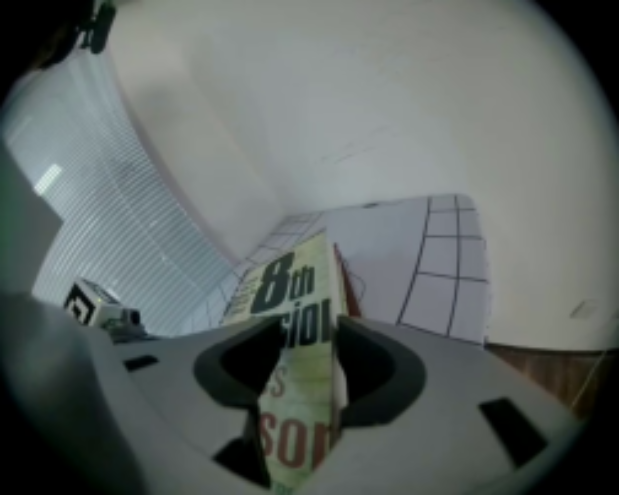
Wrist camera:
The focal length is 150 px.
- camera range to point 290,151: 0.368 meters.
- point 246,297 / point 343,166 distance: 0.329 meters.
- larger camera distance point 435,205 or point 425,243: Point 435,205.
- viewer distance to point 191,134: 0.368 meters.
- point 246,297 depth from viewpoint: 0.152 meters.
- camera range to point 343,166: 0.316 meters.
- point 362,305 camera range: 0.174 meters.
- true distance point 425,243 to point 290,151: 0.389 meters.
